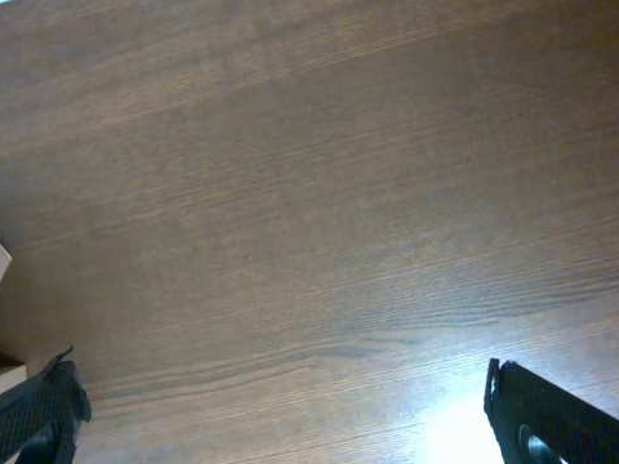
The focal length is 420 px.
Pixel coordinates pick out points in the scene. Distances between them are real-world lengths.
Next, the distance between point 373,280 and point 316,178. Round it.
It's about 11 cm.
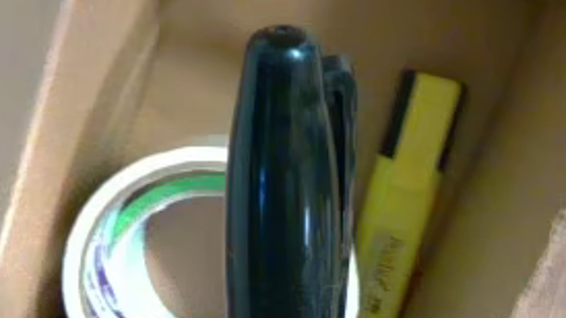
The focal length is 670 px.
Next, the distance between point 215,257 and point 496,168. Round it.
It's about 12 cm.
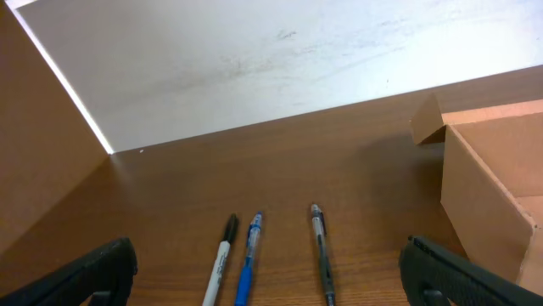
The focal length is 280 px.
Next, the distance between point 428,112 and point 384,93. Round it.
It's about 30 cm.
